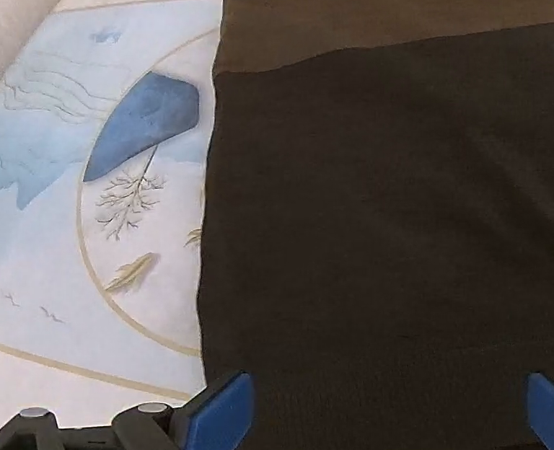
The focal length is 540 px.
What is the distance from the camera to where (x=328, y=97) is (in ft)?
0.89

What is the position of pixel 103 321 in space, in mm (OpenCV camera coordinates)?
(-82, 43, 239)

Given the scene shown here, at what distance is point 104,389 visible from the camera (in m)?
0.22

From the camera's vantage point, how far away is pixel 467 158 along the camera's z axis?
0.24 meters

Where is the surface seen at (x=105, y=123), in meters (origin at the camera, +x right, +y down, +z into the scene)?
(-0.103, -0.059, 0.304)

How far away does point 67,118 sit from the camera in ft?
1.04

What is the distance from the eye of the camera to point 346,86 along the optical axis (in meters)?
0.27

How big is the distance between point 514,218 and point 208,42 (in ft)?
0.69

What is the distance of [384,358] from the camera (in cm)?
20.1

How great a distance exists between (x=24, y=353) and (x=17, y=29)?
33.0 centimetres

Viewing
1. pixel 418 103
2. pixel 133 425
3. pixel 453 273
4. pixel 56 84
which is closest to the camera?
pixel 133 425

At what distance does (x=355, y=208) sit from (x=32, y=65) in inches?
10.79

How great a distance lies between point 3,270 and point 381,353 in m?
0.20

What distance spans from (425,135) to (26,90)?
272 millimetres

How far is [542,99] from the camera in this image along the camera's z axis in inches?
9.67

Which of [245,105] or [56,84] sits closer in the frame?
[245,105]

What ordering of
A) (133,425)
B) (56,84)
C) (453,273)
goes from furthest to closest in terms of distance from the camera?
(56,84)
(453,273)
(133,425)

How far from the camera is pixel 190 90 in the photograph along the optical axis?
30.2 centimetres

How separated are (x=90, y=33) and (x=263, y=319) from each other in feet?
0.85

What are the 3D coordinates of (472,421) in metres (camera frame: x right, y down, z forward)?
(0.070, 0.074, 0.182)

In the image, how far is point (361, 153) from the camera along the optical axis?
0.25m

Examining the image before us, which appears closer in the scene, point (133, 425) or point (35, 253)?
point (133, 425)

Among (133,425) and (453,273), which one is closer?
(133,425)
